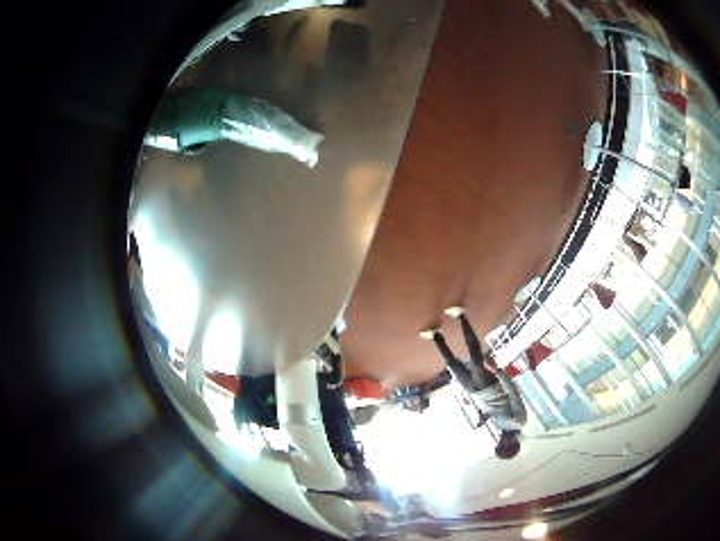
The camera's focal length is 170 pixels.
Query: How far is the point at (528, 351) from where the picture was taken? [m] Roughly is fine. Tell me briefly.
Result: 1.9m, roughly.
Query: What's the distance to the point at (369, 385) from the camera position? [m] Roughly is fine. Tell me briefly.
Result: 2.7m from the camera.
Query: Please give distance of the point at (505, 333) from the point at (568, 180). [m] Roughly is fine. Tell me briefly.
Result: Somewhere around 3.2m.
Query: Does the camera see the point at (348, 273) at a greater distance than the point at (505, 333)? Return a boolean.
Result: false
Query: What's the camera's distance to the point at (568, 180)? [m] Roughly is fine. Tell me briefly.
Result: 0.6m or so.
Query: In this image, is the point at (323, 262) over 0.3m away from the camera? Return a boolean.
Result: false
